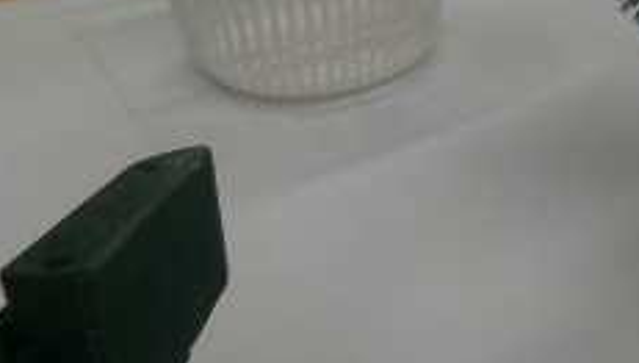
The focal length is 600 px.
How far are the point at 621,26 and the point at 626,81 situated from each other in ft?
0.213

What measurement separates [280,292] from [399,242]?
46 millimetres

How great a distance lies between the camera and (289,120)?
27.6cm

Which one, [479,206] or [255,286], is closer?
[255,286]

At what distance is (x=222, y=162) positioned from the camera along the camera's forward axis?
0.256 metres

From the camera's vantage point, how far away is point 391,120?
271 millimetres

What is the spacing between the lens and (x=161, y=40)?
1.107 ft

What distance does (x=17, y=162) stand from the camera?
264 millimetres

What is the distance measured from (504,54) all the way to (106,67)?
0.200m

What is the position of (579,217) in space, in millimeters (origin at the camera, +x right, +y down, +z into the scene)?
(99, 13, 217)

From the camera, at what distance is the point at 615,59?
0.305 metres

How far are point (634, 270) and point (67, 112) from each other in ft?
0.809

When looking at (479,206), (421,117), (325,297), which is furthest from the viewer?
(421,117)

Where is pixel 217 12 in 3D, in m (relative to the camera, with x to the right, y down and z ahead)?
(-0.041, -0.069, 0.264)

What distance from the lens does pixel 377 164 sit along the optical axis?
9.74 inches

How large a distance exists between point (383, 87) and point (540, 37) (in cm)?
10.4

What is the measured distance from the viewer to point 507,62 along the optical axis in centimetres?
30.5

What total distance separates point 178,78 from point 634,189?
21.5 centimetres

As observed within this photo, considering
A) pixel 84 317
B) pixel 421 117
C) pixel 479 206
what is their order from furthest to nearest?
pixel 421 117, pixel 479 206, pixel 84 317

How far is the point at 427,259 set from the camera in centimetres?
20.7

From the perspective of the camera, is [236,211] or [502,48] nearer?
[236,211]

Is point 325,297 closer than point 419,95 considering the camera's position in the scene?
Yes

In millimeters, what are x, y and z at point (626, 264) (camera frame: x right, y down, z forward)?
(108, 29, 197)
